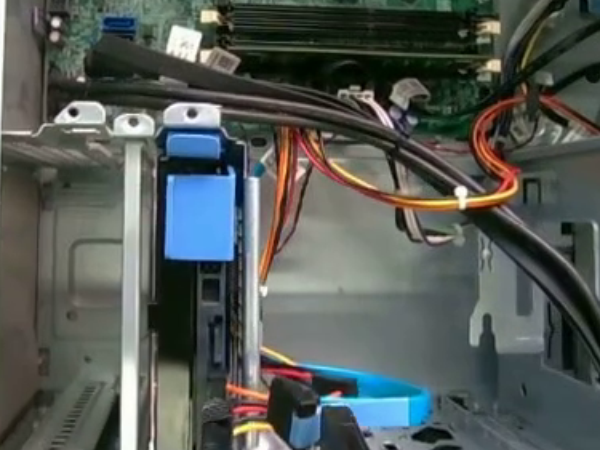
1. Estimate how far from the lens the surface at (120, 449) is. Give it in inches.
Maybe 7.6 in.
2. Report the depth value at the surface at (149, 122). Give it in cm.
Its depth is about 18.8 cm.
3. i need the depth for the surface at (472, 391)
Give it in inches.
I'd say 14.7 in.
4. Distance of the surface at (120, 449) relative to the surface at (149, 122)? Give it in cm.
Around 10.0 cm.
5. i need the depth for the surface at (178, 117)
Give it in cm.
Approximately 18.8 cm.
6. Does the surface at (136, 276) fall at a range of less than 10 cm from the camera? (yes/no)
no
